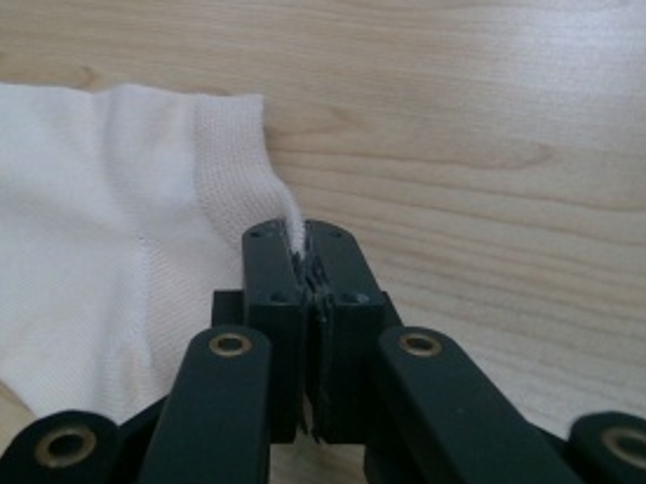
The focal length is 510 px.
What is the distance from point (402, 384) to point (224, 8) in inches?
5.80

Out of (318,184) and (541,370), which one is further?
(318,184)

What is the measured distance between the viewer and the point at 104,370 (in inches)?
3.51

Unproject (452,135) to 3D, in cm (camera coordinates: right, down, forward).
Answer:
(3.2, -2.7, 13.4)

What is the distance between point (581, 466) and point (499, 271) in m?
0.060

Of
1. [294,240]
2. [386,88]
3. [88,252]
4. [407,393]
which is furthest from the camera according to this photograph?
[386,88]

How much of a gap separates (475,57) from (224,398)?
0.124 meters

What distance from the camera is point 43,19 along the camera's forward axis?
0.174 m

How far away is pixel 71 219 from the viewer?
4.98 inches

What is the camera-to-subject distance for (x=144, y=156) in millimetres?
120

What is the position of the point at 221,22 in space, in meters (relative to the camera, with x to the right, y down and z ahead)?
(-0.033, -0.072, 0.164)

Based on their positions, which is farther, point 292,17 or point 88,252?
point 292,17

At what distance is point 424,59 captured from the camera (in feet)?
0.486

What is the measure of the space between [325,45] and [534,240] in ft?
0.270

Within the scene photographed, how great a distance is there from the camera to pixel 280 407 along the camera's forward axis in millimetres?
76

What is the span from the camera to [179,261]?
0.098 meters

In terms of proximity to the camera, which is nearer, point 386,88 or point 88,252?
point 88,252

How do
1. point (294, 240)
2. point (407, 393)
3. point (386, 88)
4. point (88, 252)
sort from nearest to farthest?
point (407, 393) → point (294, 240) → point (88, 252) → point (386, 88)

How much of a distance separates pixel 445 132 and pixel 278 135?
4.3 centimetres

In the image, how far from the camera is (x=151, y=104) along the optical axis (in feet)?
0.427

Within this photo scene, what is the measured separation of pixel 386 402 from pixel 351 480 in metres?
0.034

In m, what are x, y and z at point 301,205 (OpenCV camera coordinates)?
(-0.005, -0.009, 0.126)

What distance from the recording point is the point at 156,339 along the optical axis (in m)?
0.090
